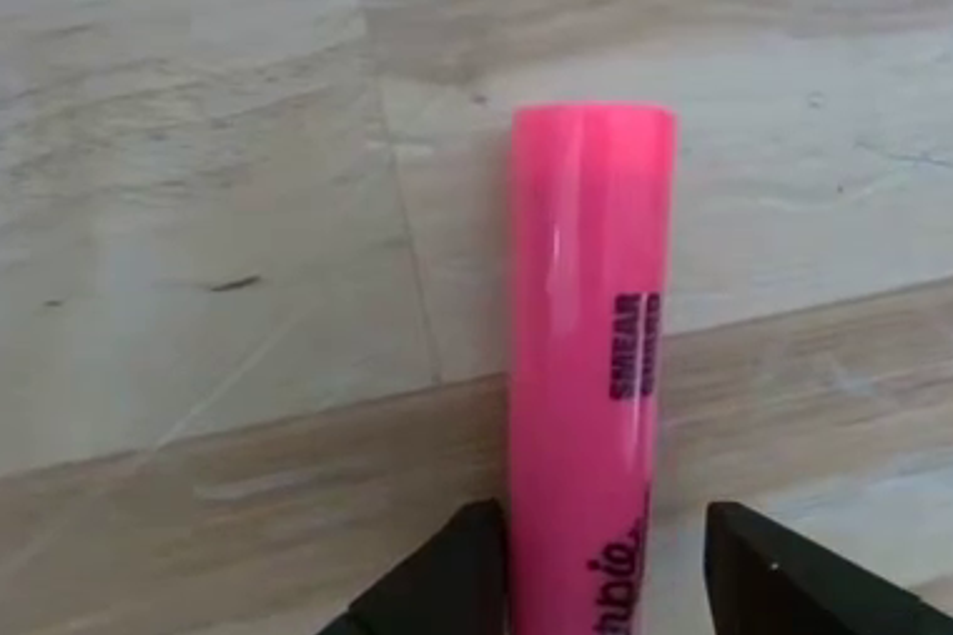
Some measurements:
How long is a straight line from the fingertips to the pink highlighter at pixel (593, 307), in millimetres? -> 37 millimetres
